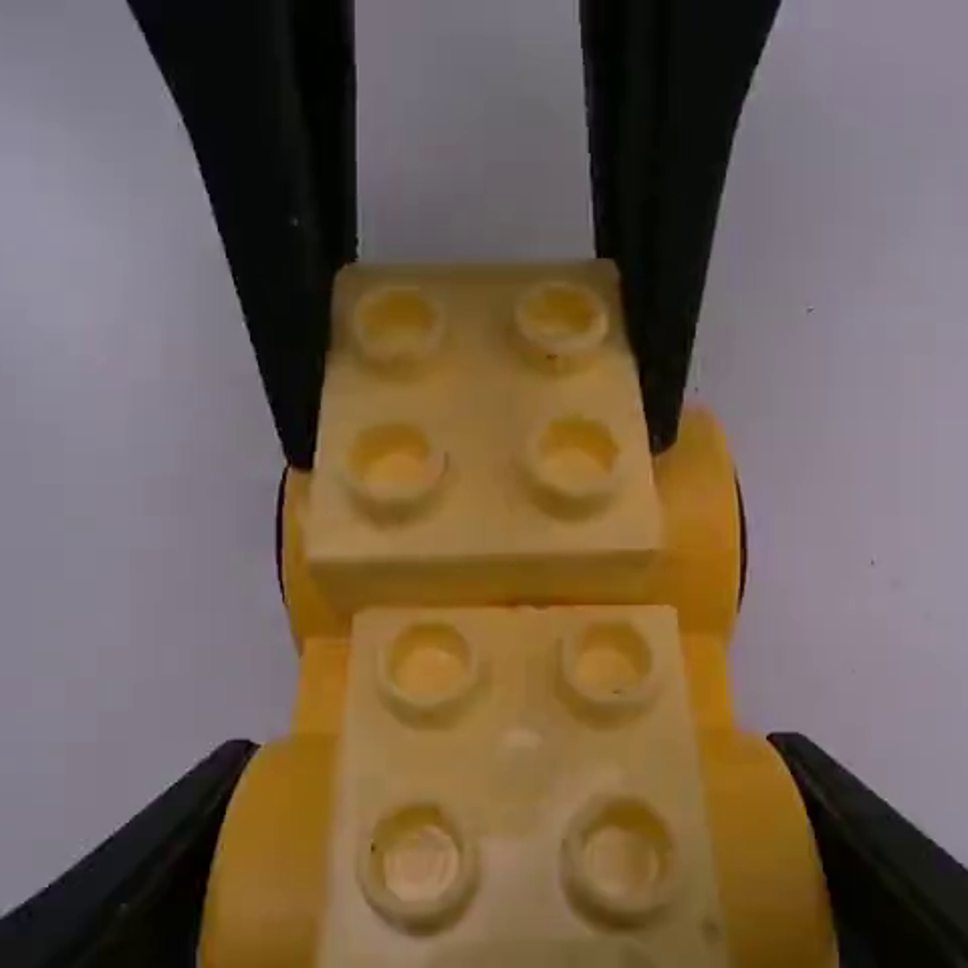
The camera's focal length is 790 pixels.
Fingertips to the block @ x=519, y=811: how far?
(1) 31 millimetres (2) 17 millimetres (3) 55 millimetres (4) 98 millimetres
1
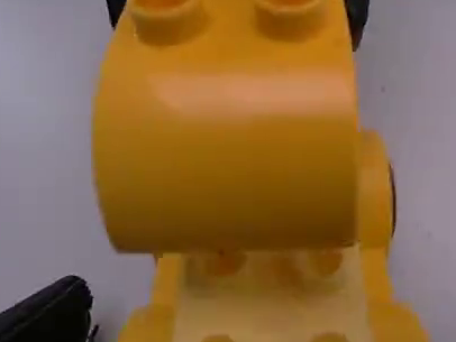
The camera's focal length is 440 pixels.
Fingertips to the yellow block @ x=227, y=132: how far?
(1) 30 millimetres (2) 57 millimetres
2
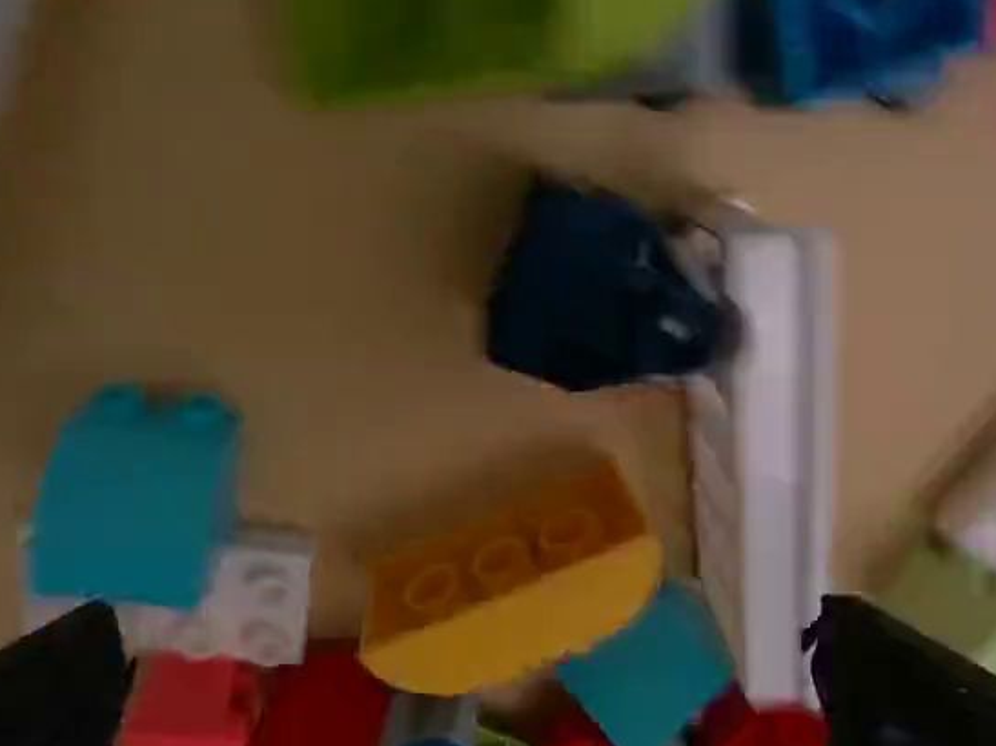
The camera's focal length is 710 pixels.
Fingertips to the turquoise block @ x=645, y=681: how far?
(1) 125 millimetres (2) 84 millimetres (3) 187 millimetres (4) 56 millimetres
2
